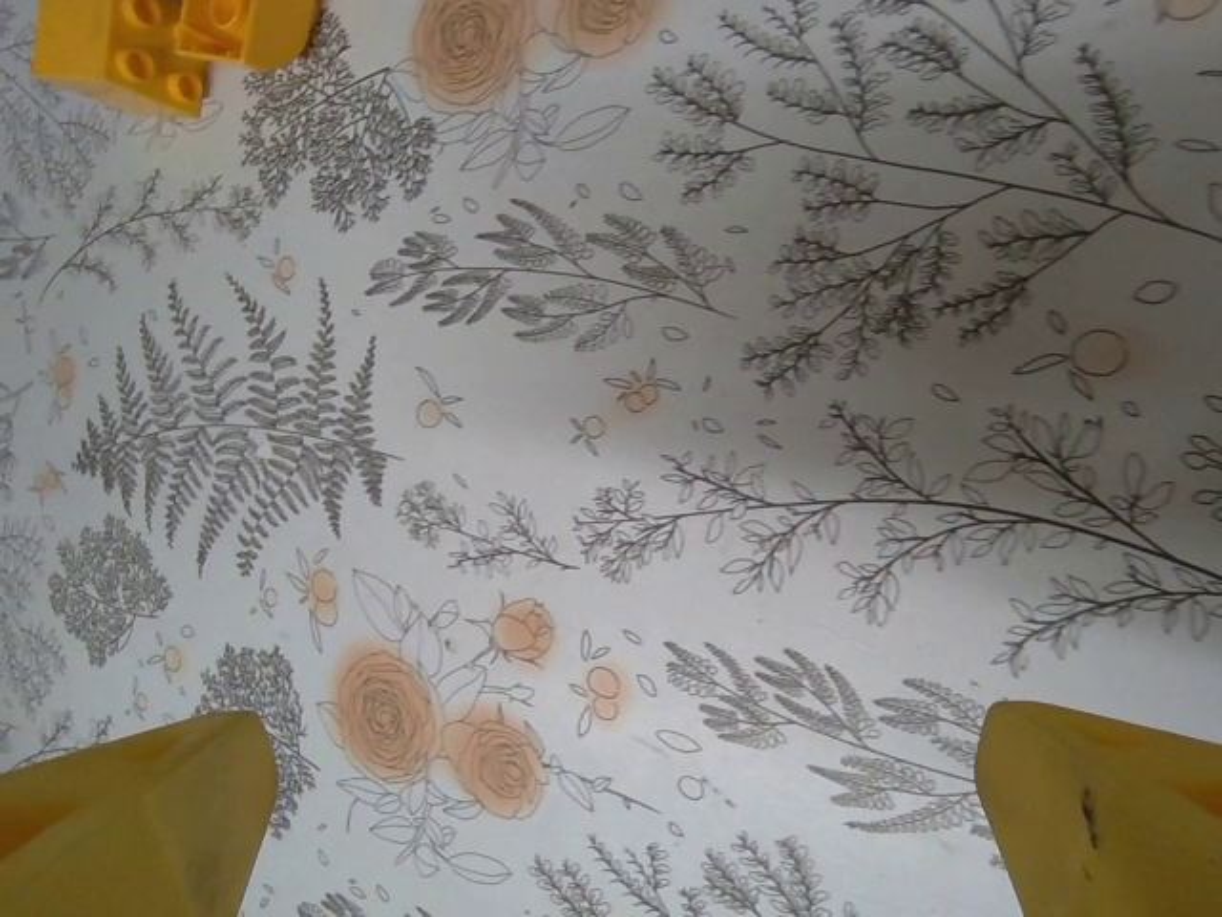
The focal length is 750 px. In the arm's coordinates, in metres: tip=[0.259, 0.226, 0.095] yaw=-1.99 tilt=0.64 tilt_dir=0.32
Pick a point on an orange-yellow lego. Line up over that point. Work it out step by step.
Orange-yellow lego: at (163, 50)
Where the gripper would land: (788, 621)
Gap right in the image ≈ -0.188 m
Gap up in the image ≈ 0.169 m
Image right, in the arm's axes = (cos(yaw), sin(yaw)) = (cos(-1.99), sin(-1.99)) = (-0.407, -0.913)
Image up, in the arm's axes = (-sin(yaw), cos(yaw)) = (0.913, -0.407)
Move = gap right · image right + gap up · image up = -0.188 · (-0.407, -0.913) + 0.169 · (0.913, -0.407) = (0.231, 0.103) m
New position = tip + move = (0.259, 0.226) + (0.231, 0.103) = (0.490, 0.329) m
Distance to move = √(0.231² + 0.103²) = 0.253 m
Lined up before the move (within 0.02 m)? 0.253 ≥ 0.02, so no
